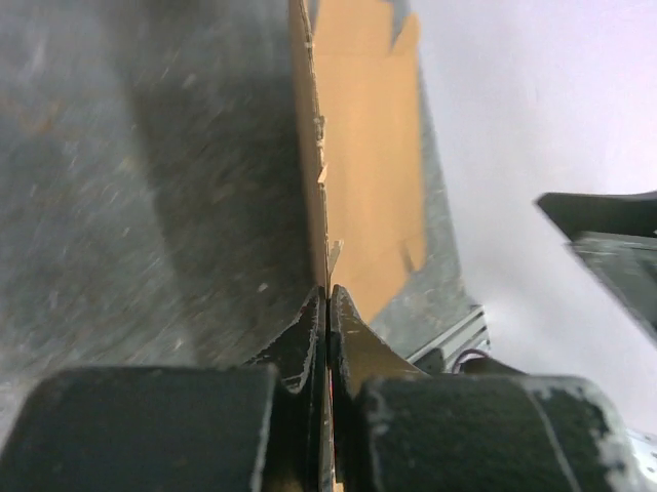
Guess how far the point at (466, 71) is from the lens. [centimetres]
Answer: about 72.7 centimetres
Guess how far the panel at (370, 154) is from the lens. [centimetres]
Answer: about 56.4 centimetres
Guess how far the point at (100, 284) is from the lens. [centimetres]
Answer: about 27.9 centimetres
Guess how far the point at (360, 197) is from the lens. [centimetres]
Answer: about 53.1 centimetres
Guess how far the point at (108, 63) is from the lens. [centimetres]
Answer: about 30.6 centimetres
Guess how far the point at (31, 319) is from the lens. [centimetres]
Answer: about 24.6 centimetres
